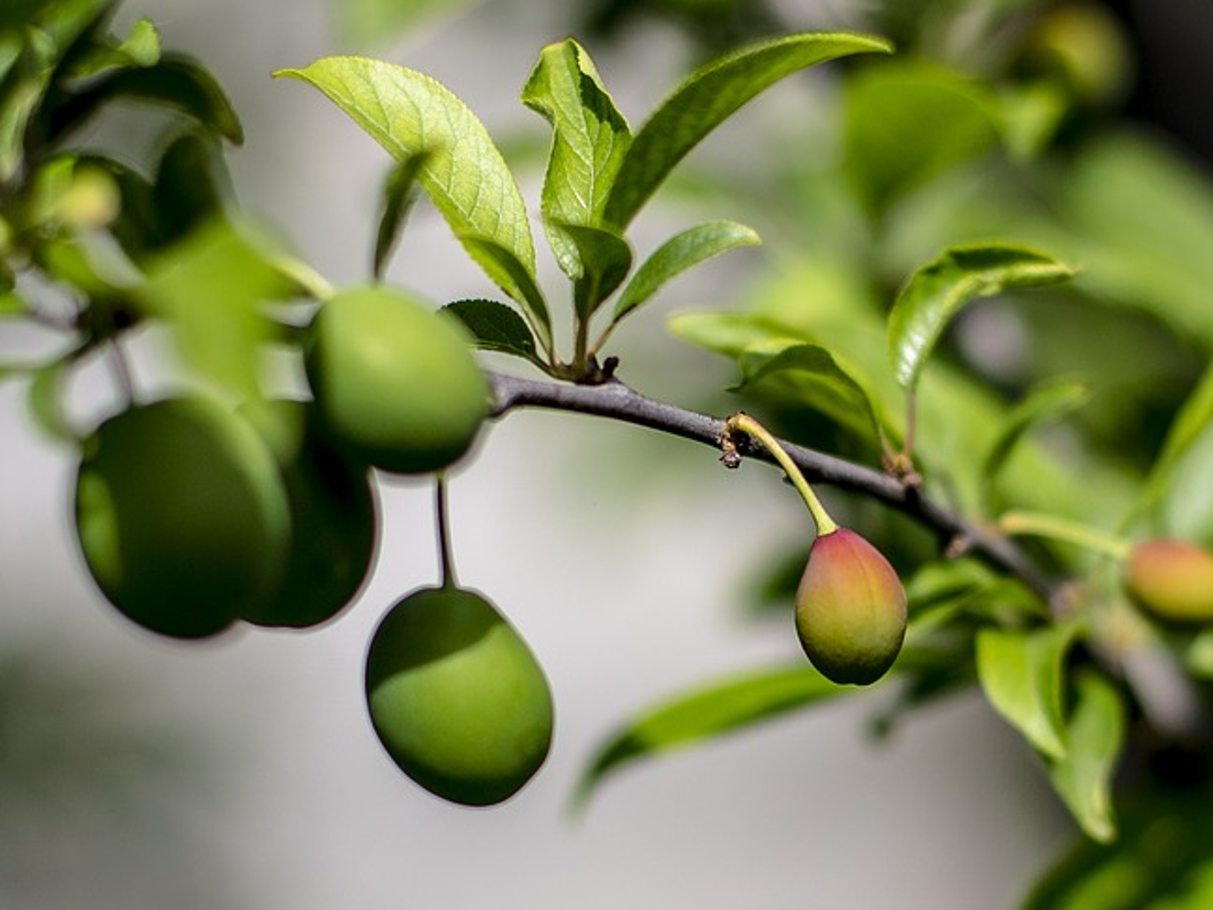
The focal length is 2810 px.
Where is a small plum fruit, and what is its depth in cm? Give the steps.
Position in the image: (180, 515)
Edges: (150, 403), (214, 631)
Size in pixels = √((214 − 150)² + (631 − 403)²) = 237 px
Physical size ≈ 1.9 cm
Distance = focal length × physical size ÷ size in pixels = 2810 × 1.9 ÷ 237 = 22.5 cm
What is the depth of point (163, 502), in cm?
22.4
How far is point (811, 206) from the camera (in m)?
0.430
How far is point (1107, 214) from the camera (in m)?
0.427
